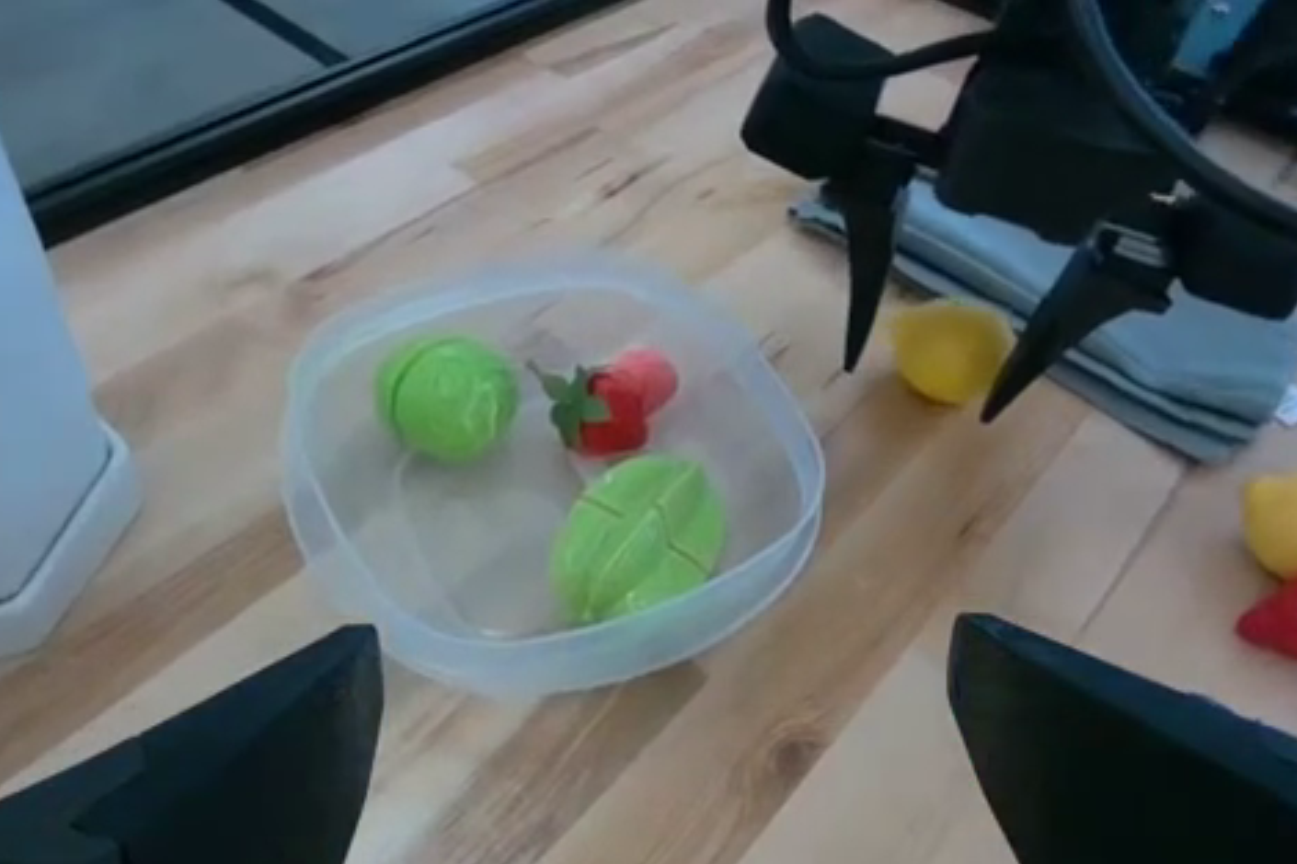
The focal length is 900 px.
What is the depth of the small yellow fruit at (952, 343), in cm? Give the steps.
Actual size ≈ 4.4 cm
Edges: (952, 299), (952, 404)
Size in pixels = 404 - 299 = 105 px
Depth = focal length · actual size / size in pixels = 900 · 4.4 / 105 = 37.7 cm
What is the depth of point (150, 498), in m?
0.34
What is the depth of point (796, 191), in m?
0.49
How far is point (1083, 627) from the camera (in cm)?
32.9
